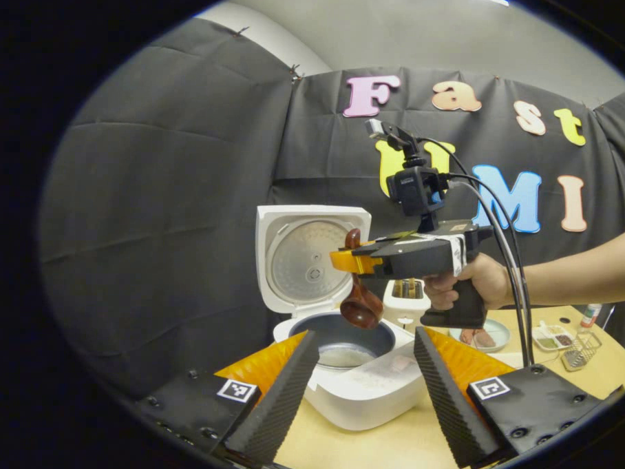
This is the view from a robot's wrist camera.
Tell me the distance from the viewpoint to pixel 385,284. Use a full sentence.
Pixel 385,284 lies at roughly 93.1 cm from the camera.
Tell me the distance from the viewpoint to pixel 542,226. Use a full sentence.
Pixel 542,226 lies at roughly 56.3 cm from the camera.
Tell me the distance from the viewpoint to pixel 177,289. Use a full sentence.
Pixel 177,289 lies at roughly 73.6 cm from the camera.
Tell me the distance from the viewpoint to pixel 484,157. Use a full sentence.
Pixel 484,157 lies at roughly 68.9 cm from the camera.
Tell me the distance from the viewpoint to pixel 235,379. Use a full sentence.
Pixel 235,379 lies at roughly 8.0 cm from the camera.
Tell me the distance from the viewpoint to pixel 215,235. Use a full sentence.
Pixel 215,235 lies at roughly 88.0 cm from the camera.
